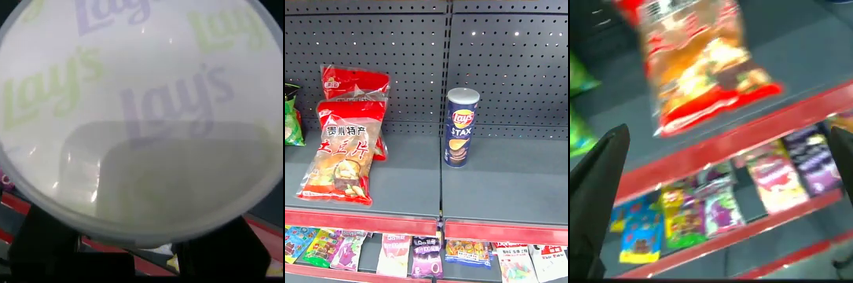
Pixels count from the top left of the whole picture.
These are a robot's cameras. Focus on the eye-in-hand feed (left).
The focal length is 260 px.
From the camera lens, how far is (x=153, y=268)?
698 mm

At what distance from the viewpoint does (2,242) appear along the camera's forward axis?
1.052m

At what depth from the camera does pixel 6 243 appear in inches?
41.32

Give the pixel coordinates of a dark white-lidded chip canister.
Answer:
(142, 118)

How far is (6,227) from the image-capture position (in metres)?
1.000

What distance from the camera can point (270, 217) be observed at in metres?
0.362
